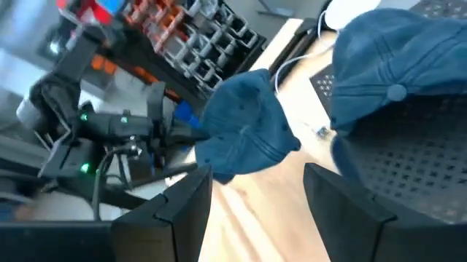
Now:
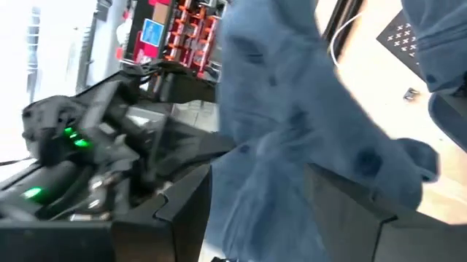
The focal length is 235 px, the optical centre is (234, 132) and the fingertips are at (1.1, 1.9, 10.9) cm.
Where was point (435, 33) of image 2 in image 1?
[343, 86]
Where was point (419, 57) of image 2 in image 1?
[330, 101]
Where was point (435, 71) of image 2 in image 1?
[337, 115]
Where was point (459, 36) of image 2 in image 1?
[355, 93]
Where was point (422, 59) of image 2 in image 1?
[331, 103]
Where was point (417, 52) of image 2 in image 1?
[330, 97]
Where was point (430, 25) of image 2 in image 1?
[341, 80]
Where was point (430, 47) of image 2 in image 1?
[337, 96]
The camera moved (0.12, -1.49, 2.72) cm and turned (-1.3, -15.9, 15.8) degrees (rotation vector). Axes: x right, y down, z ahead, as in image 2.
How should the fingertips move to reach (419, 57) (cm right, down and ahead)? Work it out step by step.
Match in image 1: (330, 101)
Lens distortion: small, but there's too little parallax to triangulate reliably
Depth by eye ≈ 22.7 cm
Right of the camera ≈ 18.1 cm
Down from the camera ≈ -7.4 cm
Offset = (right, down, depth) - fingertips = (18.1, -7.4, 22.7) - (1.1, 1.9, 10.9) = (17.0, -9.3, 11.8) cm
If I closed now, would that point be between the fingertips? no
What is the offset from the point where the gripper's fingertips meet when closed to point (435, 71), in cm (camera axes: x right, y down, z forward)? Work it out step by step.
Match in image 1: (337, 115)
Lens distortion: small, but there's too little parallax to triangulate reliably
Depth by eye ≈ 21.7 cm
Right of the camera ≈ 18.9 cm
Down from the camera ≈ -5.7 cm
Offset = (right, down, depth) - fingertips = (18.9, -5.7, 21.7) - (1.1, 1.9, 10.9) = (17.8, -7.6, 10.8) cm
If I closed now, would that point be between the fingertips? no
